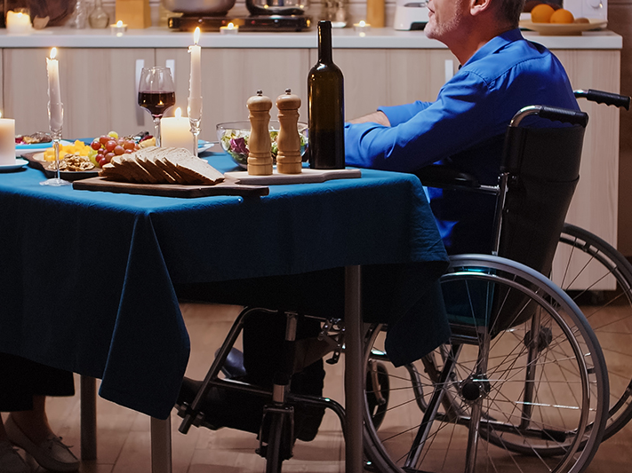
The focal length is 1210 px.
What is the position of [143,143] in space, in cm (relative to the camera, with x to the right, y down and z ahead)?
(-34, -18, 238)

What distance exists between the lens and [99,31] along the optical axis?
4.50 meters

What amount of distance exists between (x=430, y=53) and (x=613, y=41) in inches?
24.2

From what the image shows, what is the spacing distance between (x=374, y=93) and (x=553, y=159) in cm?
197

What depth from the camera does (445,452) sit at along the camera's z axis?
2.95m

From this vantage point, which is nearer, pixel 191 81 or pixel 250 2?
pixel 191 81

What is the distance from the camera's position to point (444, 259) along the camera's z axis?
7.24 ft

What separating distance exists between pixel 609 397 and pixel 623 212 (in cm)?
257

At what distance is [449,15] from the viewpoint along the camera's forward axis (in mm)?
2669

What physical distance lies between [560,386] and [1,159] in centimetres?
185

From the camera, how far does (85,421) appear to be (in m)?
2.82

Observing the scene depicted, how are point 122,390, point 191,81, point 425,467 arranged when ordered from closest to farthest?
point 122,390 < point 191,81 < point 425,467

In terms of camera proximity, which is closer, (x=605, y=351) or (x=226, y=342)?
(x=226, y=342)

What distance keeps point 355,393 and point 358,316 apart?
0.16 meters

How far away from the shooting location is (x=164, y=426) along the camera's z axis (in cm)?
199

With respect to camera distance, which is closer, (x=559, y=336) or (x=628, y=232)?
(x=559, y=336)

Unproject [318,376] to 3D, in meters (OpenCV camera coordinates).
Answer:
(0.01, 0.31, 2.72)

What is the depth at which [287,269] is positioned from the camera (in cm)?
204

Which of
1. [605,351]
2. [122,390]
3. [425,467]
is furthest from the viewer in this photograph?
[605,351]

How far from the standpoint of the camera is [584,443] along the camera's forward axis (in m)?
2.54

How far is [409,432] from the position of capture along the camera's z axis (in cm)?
307

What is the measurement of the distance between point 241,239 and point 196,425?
0.73 m

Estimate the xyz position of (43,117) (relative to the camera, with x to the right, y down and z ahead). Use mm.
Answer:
(-979, -427, 4293)
